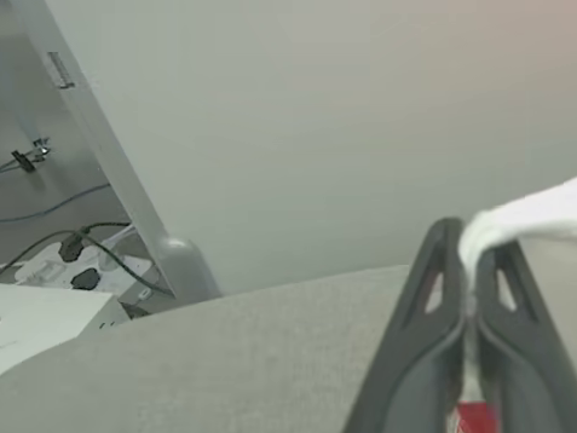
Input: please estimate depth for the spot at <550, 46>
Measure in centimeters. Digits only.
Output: 46.3
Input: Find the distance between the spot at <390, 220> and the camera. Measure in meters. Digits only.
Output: 0.610
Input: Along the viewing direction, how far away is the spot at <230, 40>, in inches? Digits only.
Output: 20.4
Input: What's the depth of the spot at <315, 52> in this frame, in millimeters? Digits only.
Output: 510
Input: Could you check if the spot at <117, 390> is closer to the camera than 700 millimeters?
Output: Yes.
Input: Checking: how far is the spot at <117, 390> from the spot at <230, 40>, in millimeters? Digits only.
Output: 293
